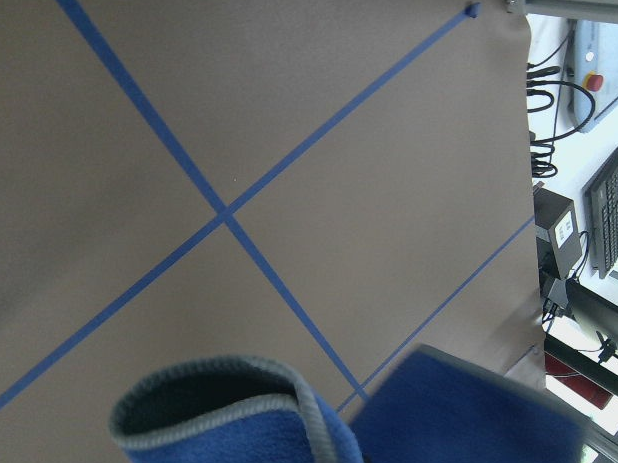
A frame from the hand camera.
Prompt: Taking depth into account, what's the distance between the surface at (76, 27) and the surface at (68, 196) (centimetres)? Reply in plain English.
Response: Going straight from the surface at (76, 27) to the surface at (68, 196) covers 12.0 cm.

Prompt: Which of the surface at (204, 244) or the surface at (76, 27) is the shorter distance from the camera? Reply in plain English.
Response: Of the surface at (204, 244) and the surface at (76, 27), the shallower in depth is the surface at (76, 27).

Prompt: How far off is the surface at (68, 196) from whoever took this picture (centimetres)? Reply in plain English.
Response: Seen from the camera, the surface at (68, 196) lies at a depth of 35.0 cm.

